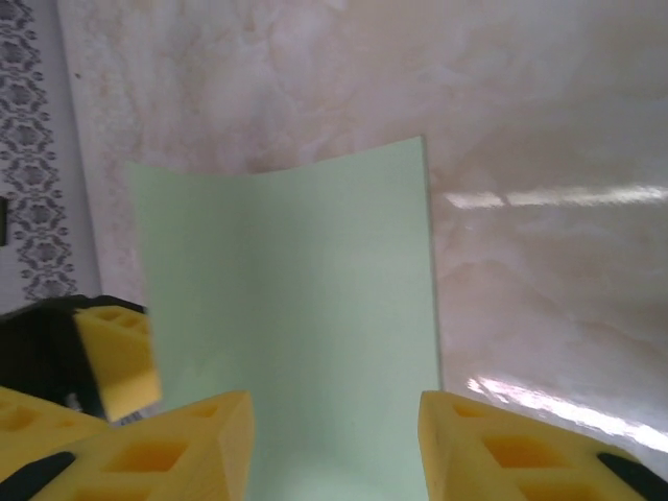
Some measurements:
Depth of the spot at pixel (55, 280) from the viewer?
64 cm.
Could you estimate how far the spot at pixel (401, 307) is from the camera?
16 cm.
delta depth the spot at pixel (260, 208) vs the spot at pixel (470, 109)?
10 cm.
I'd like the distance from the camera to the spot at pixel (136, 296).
48 cm.
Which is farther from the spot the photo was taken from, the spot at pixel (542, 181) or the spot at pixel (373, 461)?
The spot at pixel (373, 461).
